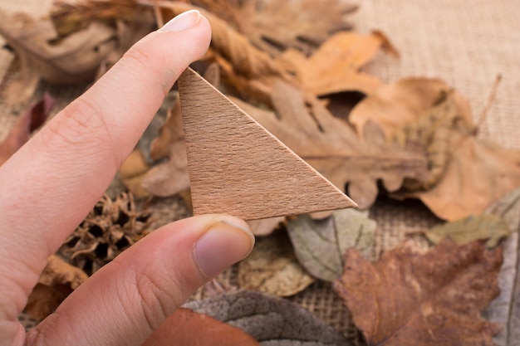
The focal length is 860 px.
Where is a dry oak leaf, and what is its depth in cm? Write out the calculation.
Pixel: (337, 145)
Endpoints: (233, 99), (422, 178)
Size in pixels = √((422 - 233)² + (178 - 99)²) = 205 px
Real size ≈ 7.9 cm
Depth = focal length · real size / size in pixels = 860 · 7.9 / 205 = 33.1 cm
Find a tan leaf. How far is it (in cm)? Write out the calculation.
Pixel: (273, 268)
Endpoints: (243, 260), (313, 280)
Size in pixels = √((313 - 243)² + (280 - 260)²) = 73 px
Real size ≈ 2.6 cm
Depth = focal length · real size / size in pixels = 860 · 2.6 / 73 = 30.6 cm
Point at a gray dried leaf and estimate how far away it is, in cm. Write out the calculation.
Pixel: (331, 241)
Endpoints: (295, 252), (376, 226)
Size in pixels = √((376 - 295)² + (252 - 226)²) = 85 px
Real size ≈ 3.1 cm
Depth = focal length · real size / size in pixels = 860 · 3.1 / 85 = 31.4 cm
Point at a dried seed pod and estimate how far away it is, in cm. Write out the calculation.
Pixel: (105, 232)
Endpoints: (69, 261), (146, 211)
Size in pixels = √((146 - 69)² + (261 - 211)²) = 92 px
Real size ≈ 3.2 cm
Depth = focal length · real size / size in pixels = 860 · 3.2 / 92 = 29.9 cm
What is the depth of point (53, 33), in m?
0.362
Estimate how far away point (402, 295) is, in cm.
29.3
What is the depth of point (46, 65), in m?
0.363
